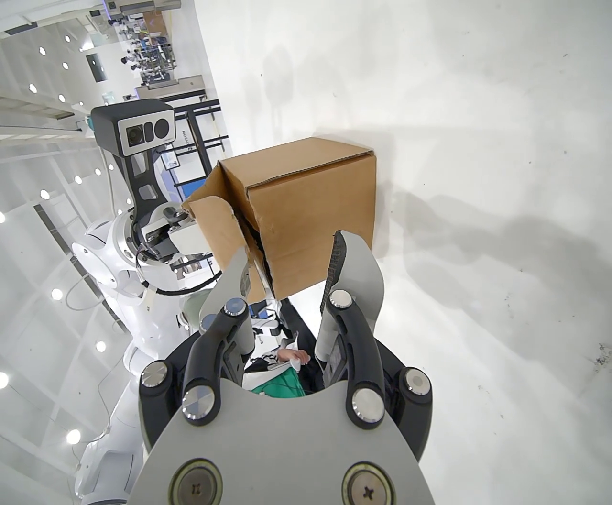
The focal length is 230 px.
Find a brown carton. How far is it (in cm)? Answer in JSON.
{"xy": [281, 200], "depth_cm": 12.5}
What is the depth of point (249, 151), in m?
0.402
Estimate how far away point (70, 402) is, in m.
3.391
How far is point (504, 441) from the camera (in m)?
0.110
